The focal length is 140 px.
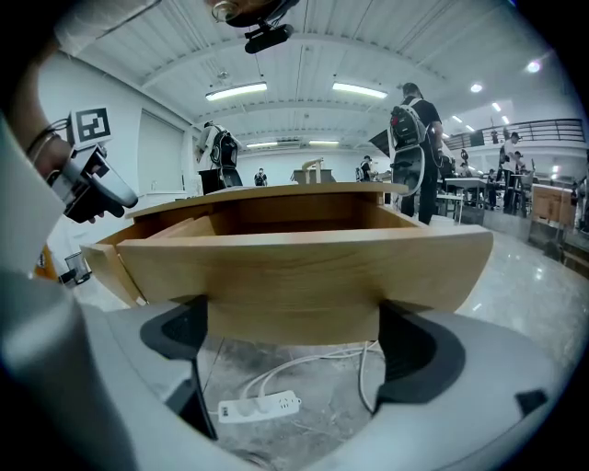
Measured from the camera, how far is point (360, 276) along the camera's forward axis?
0.219 feet

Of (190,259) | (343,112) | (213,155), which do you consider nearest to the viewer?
(190,259)

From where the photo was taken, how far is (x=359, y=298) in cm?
7.2

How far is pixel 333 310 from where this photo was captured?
7.6 cm

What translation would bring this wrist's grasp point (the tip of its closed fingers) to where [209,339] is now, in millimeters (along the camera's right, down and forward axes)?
(-281, 317, 259)

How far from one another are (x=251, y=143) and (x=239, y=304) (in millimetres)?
5760

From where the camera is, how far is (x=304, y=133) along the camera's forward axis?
436.9 centimetres

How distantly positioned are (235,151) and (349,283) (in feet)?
6.36

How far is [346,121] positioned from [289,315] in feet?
17.59

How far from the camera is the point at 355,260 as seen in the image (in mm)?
64

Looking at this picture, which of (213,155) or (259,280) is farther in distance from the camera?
(213,155)

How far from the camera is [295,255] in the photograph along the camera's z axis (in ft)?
0.21

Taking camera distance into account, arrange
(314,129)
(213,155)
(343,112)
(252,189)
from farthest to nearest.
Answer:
(314,129), (343,112), (213,155), (252,189)

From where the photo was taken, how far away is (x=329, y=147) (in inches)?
206.35

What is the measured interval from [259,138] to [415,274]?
5.69m

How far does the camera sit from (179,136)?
2.51 m

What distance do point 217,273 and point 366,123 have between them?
5644 mm

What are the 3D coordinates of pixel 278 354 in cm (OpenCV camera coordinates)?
(-4.3, 36.2, 33.3)

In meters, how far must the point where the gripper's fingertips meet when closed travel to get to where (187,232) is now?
0.17

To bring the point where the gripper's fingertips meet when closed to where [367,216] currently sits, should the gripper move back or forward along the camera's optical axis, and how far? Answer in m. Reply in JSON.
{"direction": "forward", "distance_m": 0.073}

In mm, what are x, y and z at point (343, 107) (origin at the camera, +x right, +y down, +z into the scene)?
(1305, -3233, 2756)

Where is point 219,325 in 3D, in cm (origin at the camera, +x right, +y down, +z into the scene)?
(-5.8, 7.4, 9.1)

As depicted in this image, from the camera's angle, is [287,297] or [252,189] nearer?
[287,297]

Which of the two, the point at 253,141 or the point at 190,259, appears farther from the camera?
the point at 253,141

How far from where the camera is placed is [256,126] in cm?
378.2

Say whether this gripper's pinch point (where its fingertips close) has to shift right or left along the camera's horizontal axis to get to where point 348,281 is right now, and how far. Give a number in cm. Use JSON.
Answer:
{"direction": "right", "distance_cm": 3.6}
